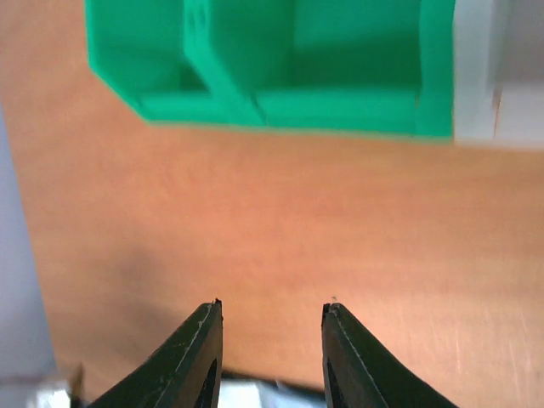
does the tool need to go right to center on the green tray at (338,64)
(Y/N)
Y
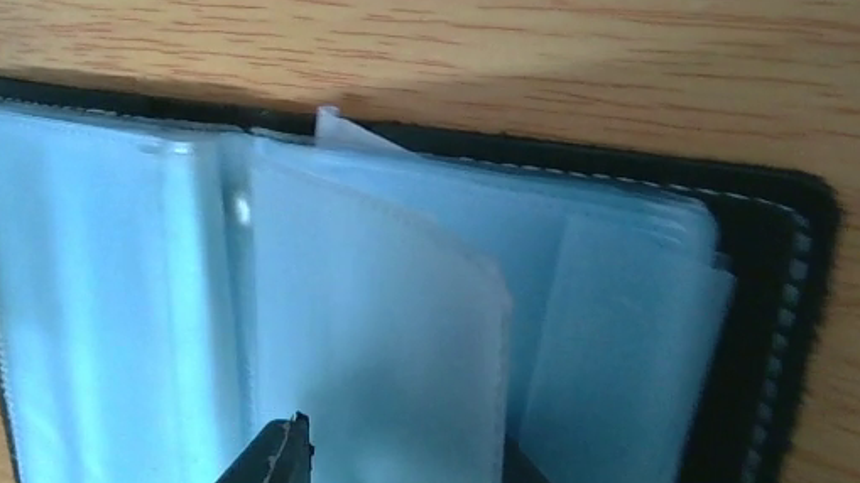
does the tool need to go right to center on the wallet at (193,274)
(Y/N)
N
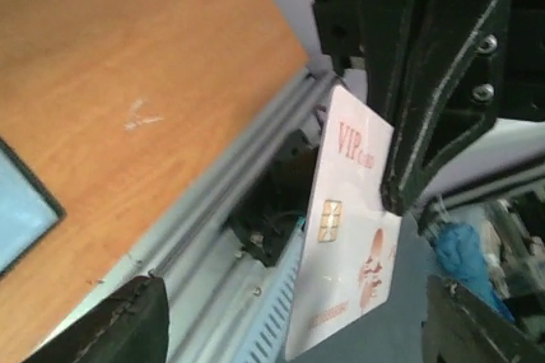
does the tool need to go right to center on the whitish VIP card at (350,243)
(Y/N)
Y
